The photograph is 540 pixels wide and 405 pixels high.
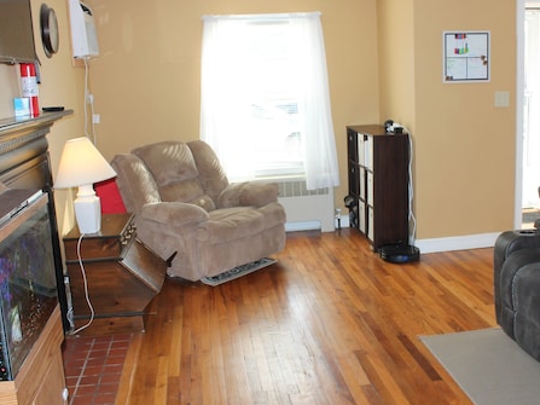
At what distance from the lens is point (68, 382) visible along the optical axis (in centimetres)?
323

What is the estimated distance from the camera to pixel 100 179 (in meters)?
3.79

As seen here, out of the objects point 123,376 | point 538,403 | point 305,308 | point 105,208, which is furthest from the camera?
point 105,208

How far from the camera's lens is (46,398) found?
6.77ft

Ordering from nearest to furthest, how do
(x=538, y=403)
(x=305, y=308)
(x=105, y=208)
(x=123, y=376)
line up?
(x=538, y=403) < (x=123, y=376) < (x=305, y=308) < (x=105, y=208)

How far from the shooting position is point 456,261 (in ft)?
15.8

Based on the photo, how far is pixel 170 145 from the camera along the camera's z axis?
5.16 metres

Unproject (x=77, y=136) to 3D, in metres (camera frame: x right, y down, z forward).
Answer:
(-1.52, -0.53, 5.09)

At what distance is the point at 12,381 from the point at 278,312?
2.41 meters

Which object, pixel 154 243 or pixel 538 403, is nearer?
pixel 538 403

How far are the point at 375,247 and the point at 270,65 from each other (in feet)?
6.16

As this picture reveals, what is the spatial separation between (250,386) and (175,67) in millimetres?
3426

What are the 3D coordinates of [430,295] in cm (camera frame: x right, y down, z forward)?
(106, 61, 413)

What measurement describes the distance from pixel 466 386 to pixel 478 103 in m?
2.73

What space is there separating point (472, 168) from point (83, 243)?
306cm

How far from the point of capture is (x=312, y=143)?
18.9ft

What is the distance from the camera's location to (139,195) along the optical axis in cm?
460

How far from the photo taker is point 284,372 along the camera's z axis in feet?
10.4

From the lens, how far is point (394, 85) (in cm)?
540

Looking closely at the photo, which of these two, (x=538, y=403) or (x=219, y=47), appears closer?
(x=538, y=403)

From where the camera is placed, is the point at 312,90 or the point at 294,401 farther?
the point at 312,90

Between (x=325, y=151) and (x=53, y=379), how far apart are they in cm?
395

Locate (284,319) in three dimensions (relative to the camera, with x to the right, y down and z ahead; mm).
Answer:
(90, 716, 3876)
